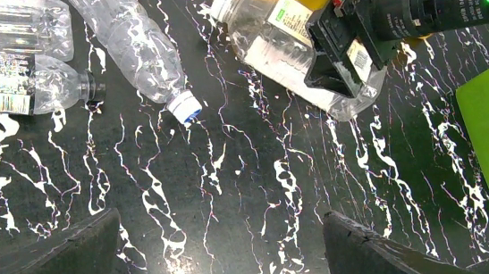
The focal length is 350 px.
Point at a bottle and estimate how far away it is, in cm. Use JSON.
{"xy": [24, 84], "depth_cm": 31.6}
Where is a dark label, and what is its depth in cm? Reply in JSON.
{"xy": [9, 72], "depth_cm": 31.0}
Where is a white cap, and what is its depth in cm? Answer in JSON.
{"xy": [183, 106], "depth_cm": 37.2}
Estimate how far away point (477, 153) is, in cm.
56.1
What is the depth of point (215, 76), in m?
0.448
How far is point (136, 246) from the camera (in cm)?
35.7
